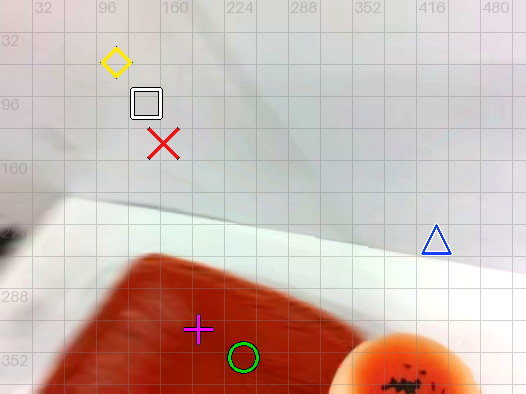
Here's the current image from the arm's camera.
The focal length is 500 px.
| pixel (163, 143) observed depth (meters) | 0.443 |
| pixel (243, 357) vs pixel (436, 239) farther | pixel (243, 357) |
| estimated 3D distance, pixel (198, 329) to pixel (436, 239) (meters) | 0.247 |
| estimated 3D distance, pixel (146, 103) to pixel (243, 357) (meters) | 0.242 |
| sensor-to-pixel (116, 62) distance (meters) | 0.350 |
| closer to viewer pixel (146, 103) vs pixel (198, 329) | pixel (146, 103) |
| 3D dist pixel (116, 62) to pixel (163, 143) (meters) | 0.105 |
